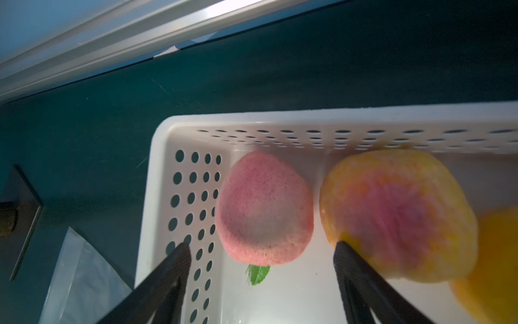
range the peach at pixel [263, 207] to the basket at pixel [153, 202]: 7.1 cm
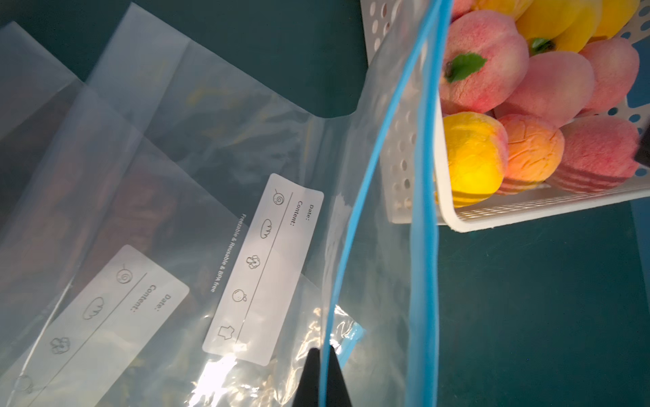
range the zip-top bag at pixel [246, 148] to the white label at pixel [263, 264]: 8.8 cm
